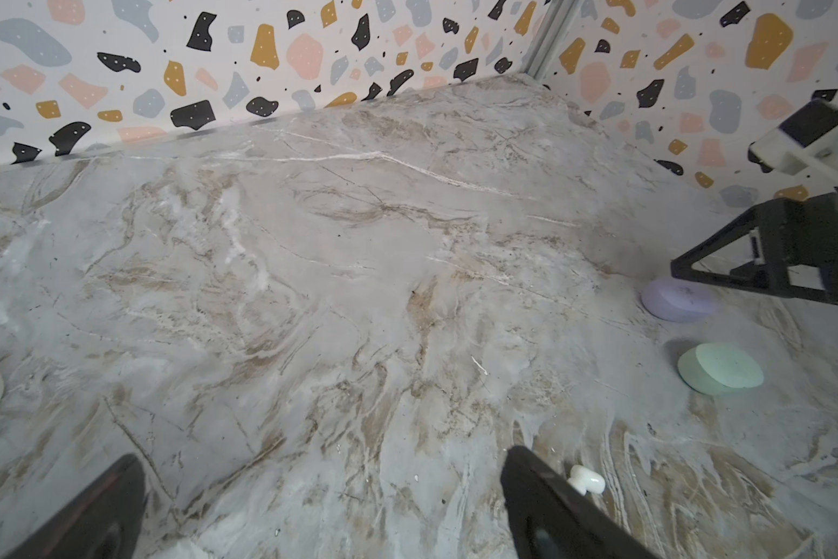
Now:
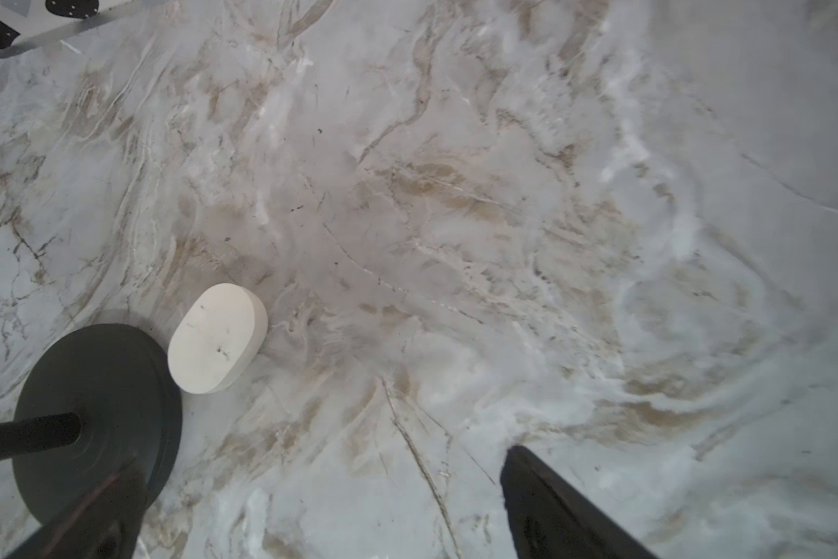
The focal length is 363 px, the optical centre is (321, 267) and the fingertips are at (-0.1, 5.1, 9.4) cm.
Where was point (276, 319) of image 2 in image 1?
[13, 385]
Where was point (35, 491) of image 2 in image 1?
out of view
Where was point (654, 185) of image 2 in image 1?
[248, 261]
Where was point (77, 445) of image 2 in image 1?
out of view
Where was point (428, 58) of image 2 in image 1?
[131, 216]
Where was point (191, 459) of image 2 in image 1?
out of view
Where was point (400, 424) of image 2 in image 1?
[118, 420]
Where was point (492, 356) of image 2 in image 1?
[176, 360]
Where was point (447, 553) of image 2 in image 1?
[155, 490]
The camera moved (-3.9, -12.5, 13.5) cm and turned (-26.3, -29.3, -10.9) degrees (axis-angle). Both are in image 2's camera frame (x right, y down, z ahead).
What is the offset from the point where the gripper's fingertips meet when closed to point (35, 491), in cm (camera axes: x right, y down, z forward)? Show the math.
Match in image 1: out of view, so can't triangulate
Estimated depth ≈ 21.4 cm
Right of the camera ≈ -16.9 cm
Down from the camera ≈ 12.3 cm
Offset = (right, down, depth) − fingertips = (-16.9, 12.3, 21.4) − (-0.1, 5.1, 9.4) = (-16.8, 7.2, 12.0) cm
Between the fingers? no
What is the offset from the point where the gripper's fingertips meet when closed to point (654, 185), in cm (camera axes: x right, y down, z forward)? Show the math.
Match in image 1: (248, 261)
Lens distortion: small
Corrected for the turn = (248, 261) rotated by (26.3, 29.3, 10.9) degrees = (466, 77)
Disparity in x = 466 − 654 = -188 px
Pixels from centre = 466 − 321 = 145 px
Depth = (focal length × move right − pixels from centre × move ahead) / disparity = (363 × (-3.9) − 145 × 13.5) / (-188) = (-1415.7 − 1957.5) / (-188) = -3373.2 / (-188) = 17.9 cm
Right of the camera ≈ 16.5 cm
Down from the camera ≈ -3.8 cm
Offset = (right, down, depth) − fingertips = (16.5, -3.8, 17.9) − (-0.1, 5.1, 9.4) = (16.6, -8.9, 8.5) cm
Between the fingers? no
